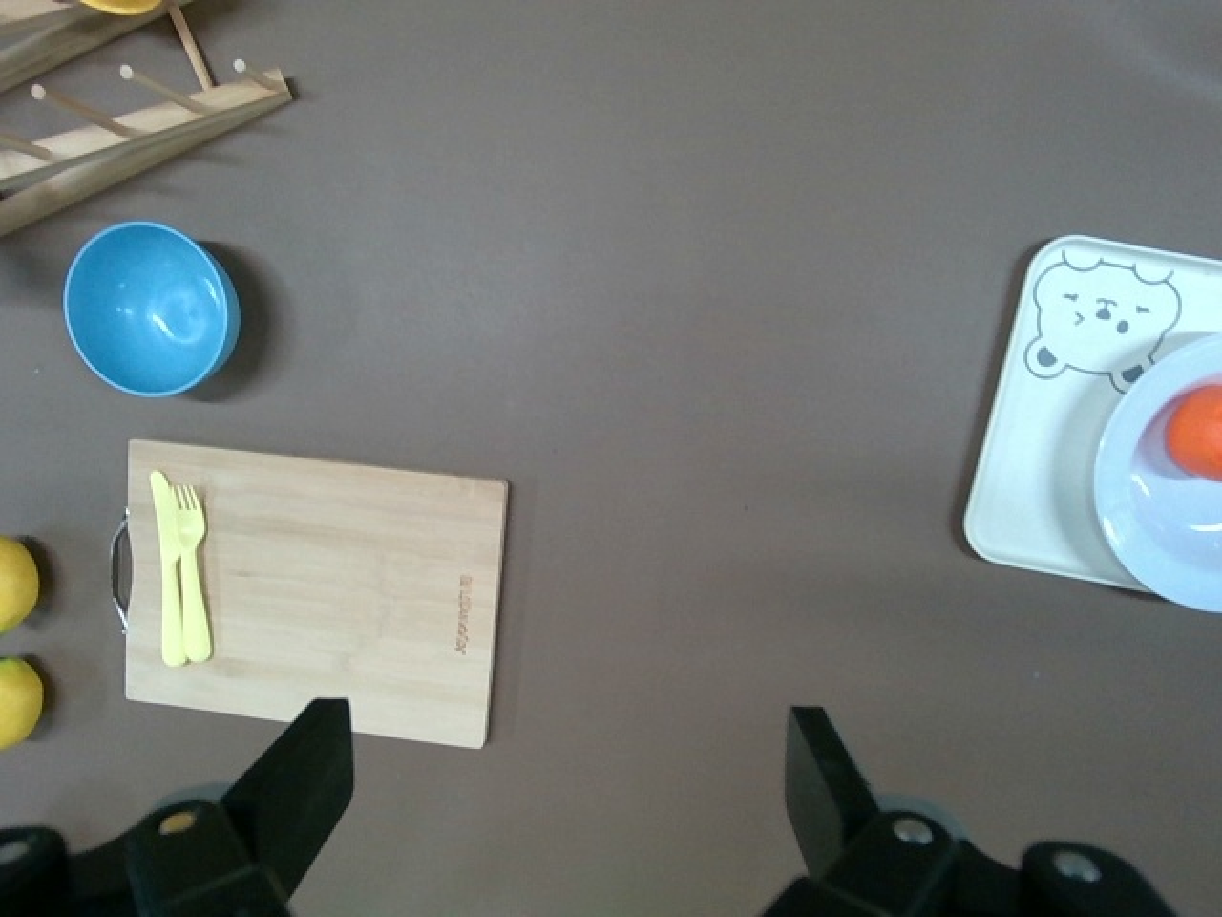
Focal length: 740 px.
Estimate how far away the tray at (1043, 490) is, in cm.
59.4
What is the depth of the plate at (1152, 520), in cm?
59.8
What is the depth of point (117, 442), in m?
0.645
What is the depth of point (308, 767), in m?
0.129
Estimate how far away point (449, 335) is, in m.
0.619
